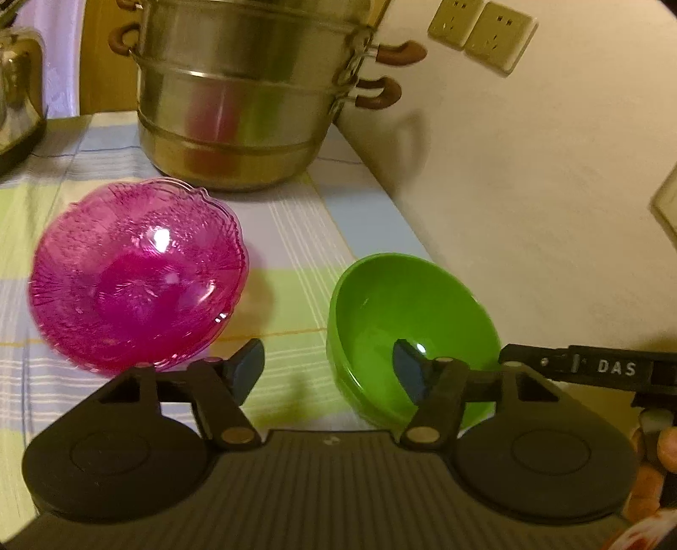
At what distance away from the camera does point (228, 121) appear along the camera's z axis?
270 mm

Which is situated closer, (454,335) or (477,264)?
(454,335)

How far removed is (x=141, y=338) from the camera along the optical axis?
18.8cm

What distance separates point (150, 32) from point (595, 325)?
1.701 feet

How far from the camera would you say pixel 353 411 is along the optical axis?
0.233 m

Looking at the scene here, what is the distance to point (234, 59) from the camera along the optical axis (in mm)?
225

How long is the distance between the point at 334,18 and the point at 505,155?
23.2 centimetres

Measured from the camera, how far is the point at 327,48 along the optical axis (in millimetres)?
245

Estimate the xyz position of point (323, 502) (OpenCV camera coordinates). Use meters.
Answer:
(-0.001, 0.039, 0.042)

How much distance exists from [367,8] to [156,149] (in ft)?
0.907

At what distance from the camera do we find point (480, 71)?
30.4 cm

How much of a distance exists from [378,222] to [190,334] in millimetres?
287

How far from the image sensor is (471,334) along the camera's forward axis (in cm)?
24.6

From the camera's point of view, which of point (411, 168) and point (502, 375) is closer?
point (502, 375)

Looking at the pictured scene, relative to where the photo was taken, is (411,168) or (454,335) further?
(411,168)

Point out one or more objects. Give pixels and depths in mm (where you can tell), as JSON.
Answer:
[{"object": "pink bowl", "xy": [135, 275], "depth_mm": 227}, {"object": "steamer", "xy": [237, 93], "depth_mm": 250}, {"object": "green bowl", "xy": [405, 321], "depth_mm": 274}, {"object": "kettle", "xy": [18, 93]}, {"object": "sockets", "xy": [482, 30], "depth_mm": 277}]

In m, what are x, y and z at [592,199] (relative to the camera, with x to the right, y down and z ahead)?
(0.246, -0.066, 0.216)

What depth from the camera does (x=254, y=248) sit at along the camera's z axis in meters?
0.310
